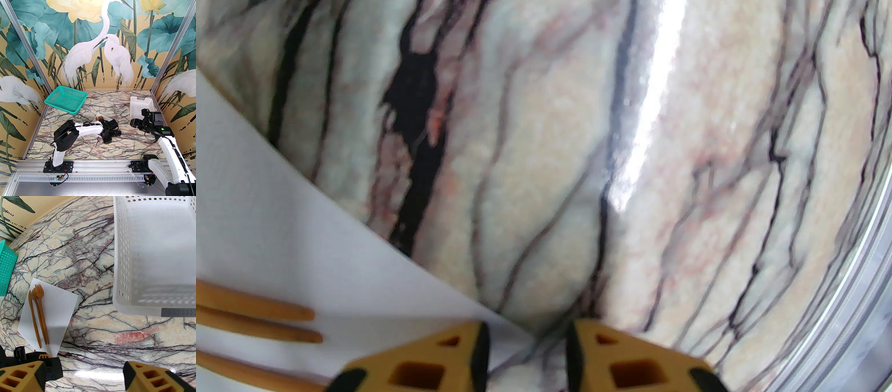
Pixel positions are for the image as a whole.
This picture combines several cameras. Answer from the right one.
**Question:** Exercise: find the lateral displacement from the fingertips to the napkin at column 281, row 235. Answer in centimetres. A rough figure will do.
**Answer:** left by 6 cm

